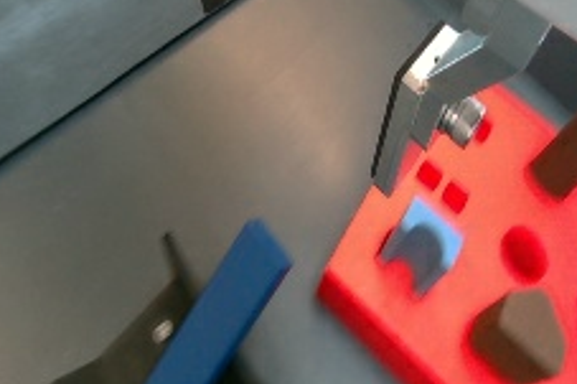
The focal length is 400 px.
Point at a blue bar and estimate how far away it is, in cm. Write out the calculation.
Position in the image: (255, 268)
Opposite edges: (175, 334), (225, 366)
Size in the image = √((225 − 175)² + (366 − 334)²) = 59 px
Real size ≈ 3.6 cm
Distance = focal length × real size / size in the image = 400 × 3.6 / 59 = 24.4 cm
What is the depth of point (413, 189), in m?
0.337
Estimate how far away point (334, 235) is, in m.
0.367
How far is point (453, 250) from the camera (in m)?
0.262
